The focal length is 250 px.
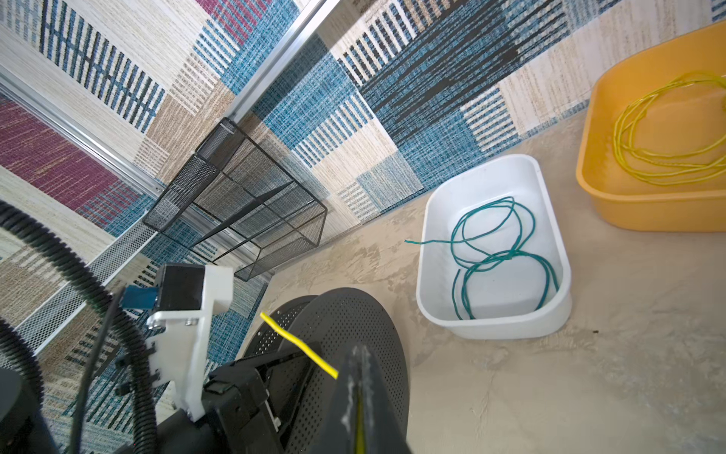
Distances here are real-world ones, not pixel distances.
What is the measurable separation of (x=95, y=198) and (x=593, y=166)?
1023 mm

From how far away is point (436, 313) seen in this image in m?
0.326

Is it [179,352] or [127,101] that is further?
[127,101]

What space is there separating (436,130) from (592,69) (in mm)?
255

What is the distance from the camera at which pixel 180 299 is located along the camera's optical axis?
0.559ft

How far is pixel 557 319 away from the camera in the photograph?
24.7cm

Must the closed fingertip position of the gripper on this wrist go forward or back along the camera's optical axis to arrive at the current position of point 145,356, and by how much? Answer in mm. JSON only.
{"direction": "forward", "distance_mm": 56}

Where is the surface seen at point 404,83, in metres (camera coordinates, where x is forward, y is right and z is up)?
(0.486, 0.087, 0.250)

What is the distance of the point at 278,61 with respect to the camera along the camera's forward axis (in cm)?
44.6

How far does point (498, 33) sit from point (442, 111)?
5.33 inches

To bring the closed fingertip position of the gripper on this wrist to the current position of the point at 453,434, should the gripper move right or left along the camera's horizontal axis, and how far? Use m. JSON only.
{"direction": "right", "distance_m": 0.102}

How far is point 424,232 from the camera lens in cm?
39.7

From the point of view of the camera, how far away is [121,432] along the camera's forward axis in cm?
54.9

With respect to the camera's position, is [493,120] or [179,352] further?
[493,120]

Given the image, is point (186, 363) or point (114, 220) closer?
point (186, 363)

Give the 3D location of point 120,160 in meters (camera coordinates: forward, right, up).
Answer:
(0.704, -0.659, 0.164)

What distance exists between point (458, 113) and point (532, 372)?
16.59 inches

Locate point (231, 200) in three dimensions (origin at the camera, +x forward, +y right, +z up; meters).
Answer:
(0.755, -0.377, 0.066)

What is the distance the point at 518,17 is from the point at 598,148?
23.0 cm

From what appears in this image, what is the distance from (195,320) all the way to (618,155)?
497 mm

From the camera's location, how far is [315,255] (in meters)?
0.760

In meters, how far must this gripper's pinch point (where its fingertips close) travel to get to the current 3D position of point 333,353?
0.190

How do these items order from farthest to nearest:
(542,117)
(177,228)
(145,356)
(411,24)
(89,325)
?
(177,228)
(89,325)
(542,117)
(411,24)
(145,356)

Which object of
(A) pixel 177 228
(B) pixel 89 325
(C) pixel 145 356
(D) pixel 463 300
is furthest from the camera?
(A) pixel 177 228

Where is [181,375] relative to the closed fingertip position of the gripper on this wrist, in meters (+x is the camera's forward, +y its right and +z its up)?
(0.069, -0.113, -0.041)

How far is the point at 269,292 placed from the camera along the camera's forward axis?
82.1 cm

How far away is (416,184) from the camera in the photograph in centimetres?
61.5
